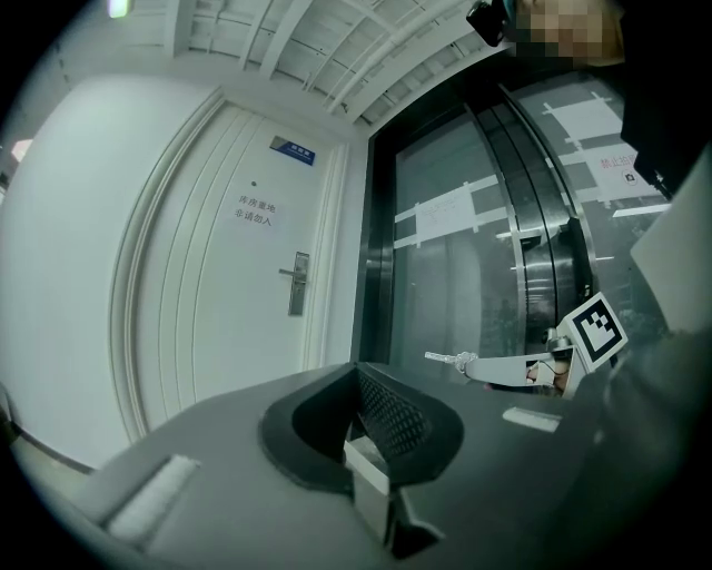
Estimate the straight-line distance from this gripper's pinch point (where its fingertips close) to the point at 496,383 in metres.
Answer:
0.158

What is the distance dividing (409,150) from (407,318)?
1208mm

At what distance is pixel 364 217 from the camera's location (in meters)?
1.091

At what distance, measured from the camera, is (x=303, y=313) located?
33.07 inches

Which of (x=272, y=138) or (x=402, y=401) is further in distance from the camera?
(x=272, y=138)

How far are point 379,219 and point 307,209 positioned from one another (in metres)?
0.473

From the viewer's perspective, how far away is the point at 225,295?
640 mm

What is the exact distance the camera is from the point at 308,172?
0.922m

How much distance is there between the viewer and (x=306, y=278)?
86.8cm

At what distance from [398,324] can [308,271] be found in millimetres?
568

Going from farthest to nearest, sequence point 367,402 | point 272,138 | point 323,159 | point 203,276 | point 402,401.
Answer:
point 323,159
point 272,138
point 203,276
point 367,402
point 402,401

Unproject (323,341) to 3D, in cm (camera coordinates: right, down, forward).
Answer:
(-18.1, 31.6, 84.1)

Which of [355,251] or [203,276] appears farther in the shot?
[355,251]

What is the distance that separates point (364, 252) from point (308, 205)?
17.20 inches

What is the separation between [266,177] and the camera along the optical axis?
77.1 cm

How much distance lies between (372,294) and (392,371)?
896 millimetres

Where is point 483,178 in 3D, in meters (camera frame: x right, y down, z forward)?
(0.616, -0.503, 0.631)

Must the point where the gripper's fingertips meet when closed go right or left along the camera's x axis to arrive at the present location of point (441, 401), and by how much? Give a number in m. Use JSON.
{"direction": "right", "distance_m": 0.028}

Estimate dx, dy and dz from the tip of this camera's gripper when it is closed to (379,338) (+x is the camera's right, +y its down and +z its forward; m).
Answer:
(0.123, 0.289, 0.844)

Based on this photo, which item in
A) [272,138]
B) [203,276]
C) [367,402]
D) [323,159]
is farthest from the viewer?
[323,159]

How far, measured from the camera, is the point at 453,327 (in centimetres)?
65.9

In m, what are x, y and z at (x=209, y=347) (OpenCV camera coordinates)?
(-0.658, 0.298, 0.572)

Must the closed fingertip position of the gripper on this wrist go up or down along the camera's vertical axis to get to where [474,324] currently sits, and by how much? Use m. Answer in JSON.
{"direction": "down", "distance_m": 0.124}

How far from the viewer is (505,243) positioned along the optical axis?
1.777 ft

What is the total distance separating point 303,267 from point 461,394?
2.891 ft

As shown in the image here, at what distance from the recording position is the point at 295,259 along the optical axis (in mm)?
848
